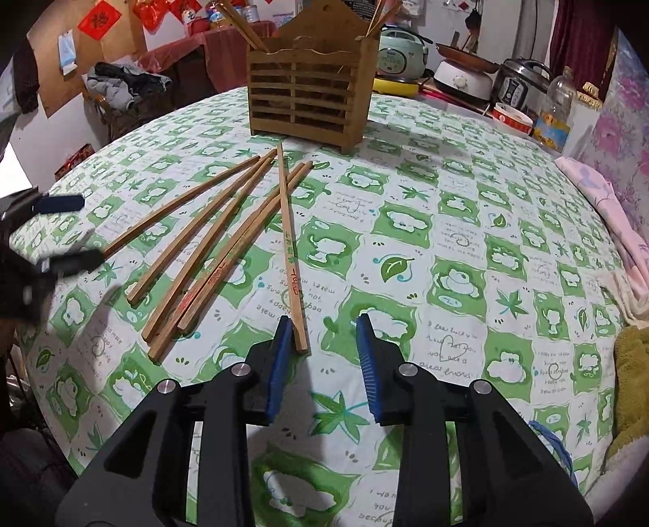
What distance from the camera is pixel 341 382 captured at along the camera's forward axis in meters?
0.11

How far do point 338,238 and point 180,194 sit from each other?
157 mm

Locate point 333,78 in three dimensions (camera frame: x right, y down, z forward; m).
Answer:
(0.009, -0.187, 0.208)

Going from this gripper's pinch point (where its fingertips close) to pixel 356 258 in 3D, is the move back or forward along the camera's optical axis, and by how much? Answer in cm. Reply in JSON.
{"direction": "forward", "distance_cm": 3.3}

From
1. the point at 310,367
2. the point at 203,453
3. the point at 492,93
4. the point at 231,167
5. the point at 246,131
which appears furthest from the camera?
the point at 492,93

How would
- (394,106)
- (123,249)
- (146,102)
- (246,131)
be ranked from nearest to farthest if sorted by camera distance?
(123,249)
(246,131)
(394,106)
(146,102)

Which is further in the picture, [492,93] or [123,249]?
[492,93]

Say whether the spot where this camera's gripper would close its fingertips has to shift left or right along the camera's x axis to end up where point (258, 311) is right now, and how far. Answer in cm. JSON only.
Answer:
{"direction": "left", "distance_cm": 3.8}

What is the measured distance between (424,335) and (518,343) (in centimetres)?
7.3

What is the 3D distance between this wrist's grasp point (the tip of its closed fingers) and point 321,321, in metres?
0.005

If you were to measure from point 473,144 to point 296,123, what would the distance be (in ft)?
0.98

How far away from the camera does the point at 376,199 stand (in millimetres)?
207

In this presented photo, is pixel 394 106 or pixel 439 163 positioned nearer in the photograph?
pixel 439 163

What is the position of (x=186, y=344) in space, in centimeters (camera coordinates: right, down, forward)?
(-7.5, 4.6, 11.6)

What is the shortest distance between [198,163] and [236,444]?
27.9 centimetres

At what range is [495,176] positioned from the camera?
26.3 centimetres

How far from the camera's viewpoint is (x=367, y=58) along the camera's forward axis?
0.20 meters

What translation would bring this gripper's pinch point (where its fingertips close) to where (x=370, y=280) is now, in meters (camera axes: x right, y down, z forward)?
(0.027, -0.024, 0.022)

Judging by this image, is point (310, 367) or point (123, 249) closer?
point (310, 367)

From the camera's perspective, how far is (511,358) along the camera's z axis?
114 millimetres

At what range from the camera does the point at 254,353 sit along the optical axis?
3.32 inches

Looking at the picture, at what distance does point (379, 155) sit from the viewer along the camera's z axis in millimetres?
266

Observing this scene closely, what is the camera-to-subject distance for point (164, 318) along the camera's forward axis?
12.4 cm

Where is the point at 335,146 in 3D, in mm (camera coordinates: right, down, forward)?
(13, -134, 276)

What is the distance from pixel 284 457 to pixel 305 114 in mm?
304

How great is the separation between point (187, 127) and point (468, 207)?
0.43 meters

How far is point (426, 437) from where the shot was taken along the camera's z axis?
45 millimetres
